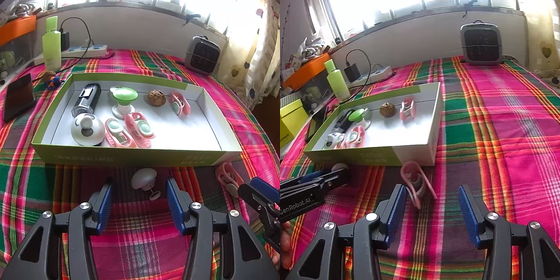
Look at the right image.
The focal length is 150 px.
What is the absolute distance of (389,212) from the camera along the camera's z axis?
0.267 ft

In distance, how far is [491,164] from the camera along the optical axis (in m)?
0.143

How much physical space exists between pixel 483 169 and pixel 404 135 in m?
0.120

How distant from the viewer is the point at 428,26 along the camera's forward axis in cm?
48.5

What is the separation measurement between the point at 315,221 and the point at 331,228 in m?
0.142

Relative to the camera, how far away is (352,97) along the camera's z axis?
0.435 meters

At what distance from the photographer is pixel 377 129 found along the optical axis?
9.75 inches

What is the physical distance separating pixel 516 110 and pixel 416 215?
0.684ft

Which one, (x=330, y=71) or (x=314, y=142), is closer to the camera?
(x=314, y=142)

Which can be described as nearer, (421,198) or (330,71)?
(421,198)

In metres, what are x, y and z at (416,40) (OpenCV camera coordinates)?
(-0.022, -0.431, 0.535)

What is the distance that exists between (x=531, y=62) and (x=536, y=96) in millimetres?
450

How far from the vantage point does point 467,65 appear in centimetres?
39.2

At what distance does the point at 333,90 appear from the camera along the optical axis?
0.415 meters

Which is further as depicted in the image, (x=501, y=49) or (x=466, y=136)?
(x=501, y=49)

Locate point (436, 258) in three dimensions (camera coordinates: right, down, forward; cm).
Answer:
(1.2, 9.8, 9.3)

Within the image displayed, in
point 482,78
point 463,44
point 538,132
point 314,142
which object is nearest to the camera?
point 538,132

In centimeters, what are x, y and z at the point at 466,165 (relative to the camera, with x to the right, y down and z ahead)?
(5.1, 2.7, 15.3)

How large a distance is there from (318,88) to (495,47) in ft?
2.369

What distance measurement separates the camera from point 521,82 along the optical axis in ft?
0.846

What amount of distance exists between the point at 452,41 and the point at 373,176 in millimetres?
608

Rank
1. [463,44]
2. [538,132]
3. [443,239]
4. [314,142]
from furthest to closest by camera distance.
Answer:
[463,44] > [314,142] > [538,132] > [443,239]

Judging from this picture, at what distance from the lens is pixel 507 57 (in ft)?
1.359
